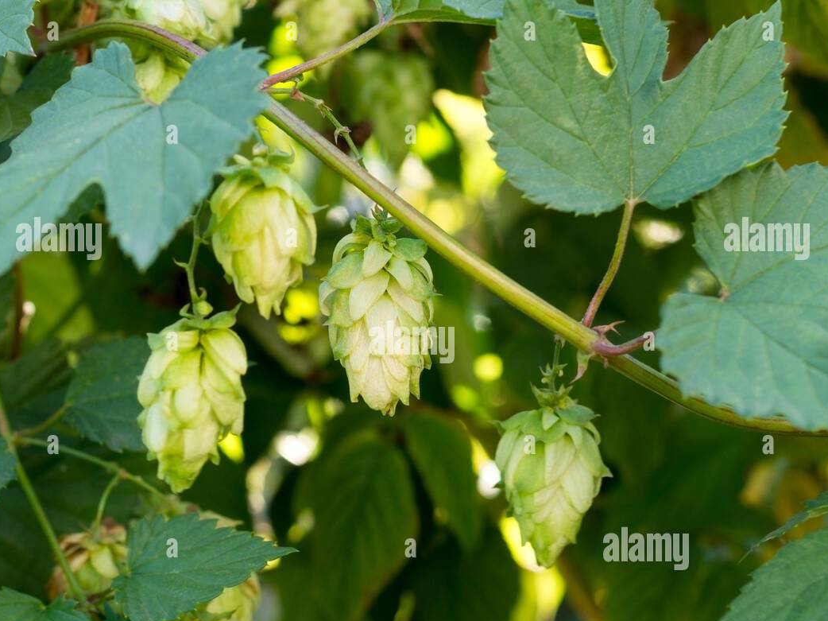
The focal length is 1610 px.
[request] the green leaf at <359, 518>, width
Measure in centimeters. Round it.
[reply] Best guess: 4 cm.
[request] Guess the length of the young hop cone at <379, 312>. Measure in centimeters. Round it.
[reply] Around 4 cm long.
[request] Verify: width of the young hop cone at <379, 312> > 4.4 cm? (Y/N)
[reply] N.
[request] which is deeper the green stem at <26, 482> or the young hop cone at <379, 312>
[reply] Probably the green stem.
